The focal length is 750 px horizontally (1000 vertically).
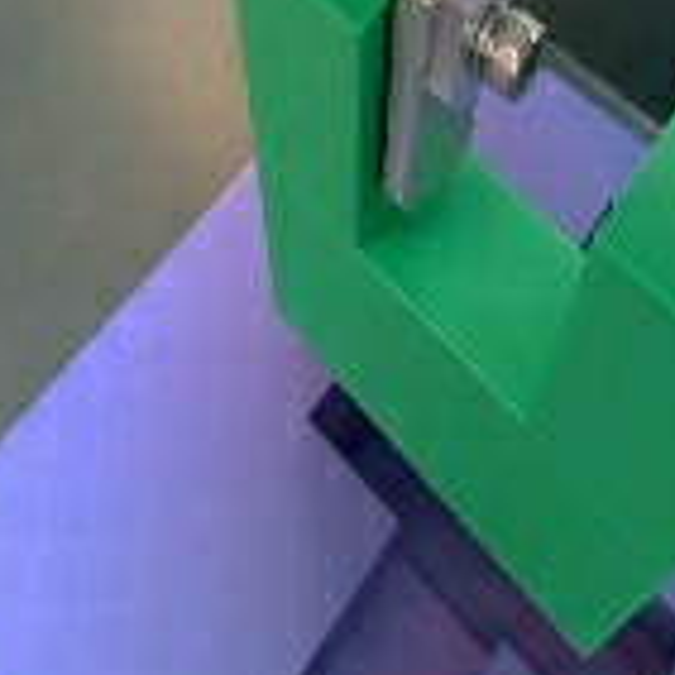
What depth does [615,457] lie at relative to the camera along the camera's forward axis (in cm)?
12.3

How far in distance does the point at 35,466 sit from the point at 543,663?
0.513 feet

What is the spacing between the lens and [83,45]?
0.34 meters

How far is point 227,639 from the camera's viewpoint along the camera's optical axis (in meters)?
0.20

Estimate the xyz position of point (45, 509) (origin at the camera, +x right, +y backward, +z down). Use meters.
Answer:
(-0.082, -0.210, 0.036)

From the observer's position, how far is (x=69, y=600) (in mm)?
201

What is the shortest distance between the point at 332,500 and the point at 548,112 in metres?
0.13

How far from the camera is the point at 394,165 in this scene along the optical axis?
136 millimetres

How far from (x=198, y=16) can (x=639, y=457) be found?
0.946 feet

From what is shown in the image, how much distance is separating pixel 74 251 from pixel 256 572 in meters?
0.15

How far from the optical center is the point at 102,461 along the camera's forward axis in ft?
0.70

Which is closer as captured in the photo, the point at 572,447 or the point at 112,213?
the point at 572,447

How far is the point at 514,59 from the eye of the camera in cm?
10.8

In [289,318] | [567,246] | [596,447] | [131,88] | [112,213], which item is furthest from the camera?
[131,88]

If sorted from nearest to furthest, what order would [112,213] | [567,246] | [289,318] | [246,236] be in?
[567,246], [289,318], [246,236], [112,213]

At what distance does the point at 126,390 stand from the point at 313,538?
6.5 cm

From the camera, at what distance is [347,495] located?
211 mm

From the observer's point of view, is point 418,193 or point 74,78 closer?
point 418,193

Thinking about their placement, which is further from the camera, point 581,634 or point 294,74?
point 581,634

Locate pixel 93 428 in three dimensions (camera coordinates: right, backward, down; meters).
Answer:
(-0.071, -0.218, 0.020)

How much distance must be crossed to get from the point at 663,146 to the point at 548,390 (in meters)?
0.04

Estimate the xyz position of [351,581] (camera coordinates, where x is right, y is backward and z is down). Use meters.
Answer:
(0.004, -0.203, 0.048)

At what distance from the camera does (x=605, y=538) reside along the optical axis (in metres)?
0.14
